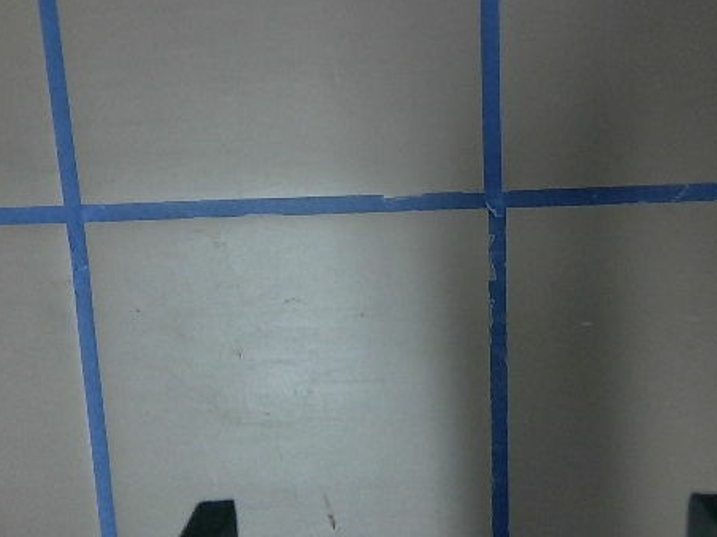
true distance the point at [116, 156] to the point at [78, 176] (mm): 25
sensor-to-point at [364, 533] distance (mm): 459
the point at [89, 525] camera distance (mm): 471
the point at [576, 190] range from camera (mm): 407
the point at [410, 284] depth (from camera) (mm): 425
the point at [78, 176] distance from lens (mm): 427
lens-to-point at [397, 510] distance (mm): 455
